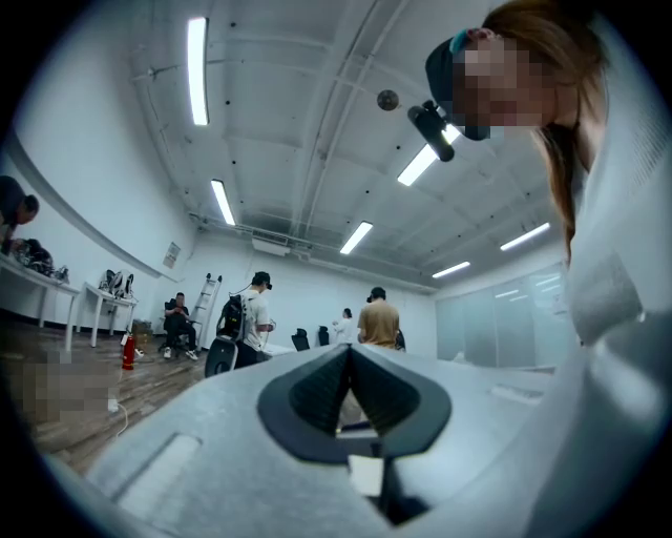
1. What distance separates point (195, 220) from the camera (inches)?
The depth is 109.4 in.
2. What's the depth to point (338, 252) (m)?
It's about 3.932 m away.
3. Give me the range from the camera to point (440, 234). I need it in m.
Around 3.514 m.
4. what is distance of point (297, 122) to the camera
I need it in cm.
153.7 cm from the camera.
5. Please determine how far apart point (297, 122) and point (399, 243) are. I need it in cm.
~351.3 cm
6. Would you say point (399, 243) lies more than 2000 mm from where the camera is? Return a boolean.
True
